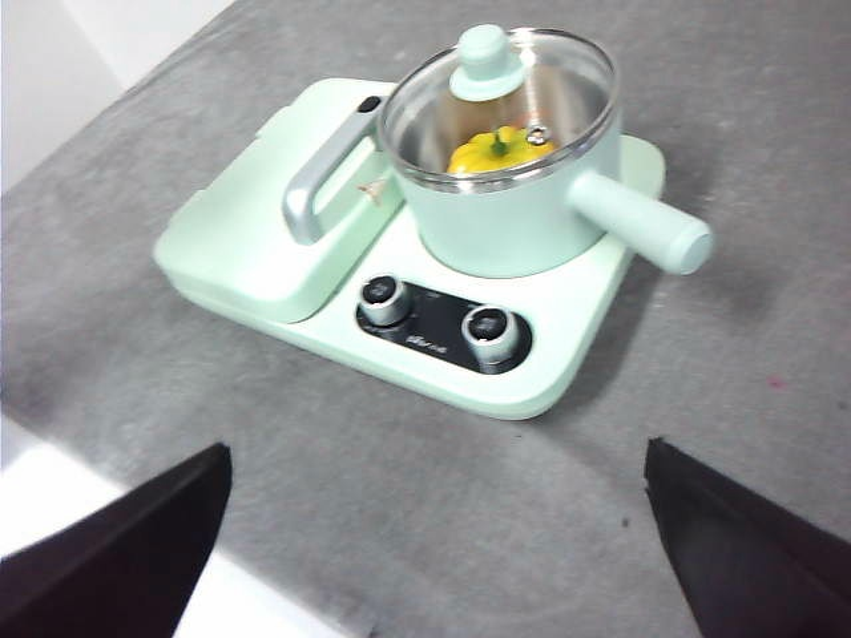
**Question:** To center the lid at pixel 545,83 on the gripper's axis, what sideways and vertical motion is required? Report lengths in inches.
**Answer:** right by 2.9, then up by 2.9

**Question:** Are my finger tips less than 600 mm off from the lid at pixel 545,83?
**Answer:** Yes

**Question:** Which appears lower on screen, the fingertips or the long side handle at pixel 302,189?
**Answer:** The fingertips

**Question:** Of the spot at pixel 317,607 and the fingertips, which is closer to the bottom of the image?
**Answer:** The spot at pixel 317,607

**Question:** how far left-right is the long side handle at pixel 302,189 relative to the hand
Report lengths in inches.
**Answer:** left by 3.7

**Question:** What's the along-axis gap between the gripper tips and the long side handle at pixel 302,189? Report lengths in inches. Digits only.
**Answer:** 12.7

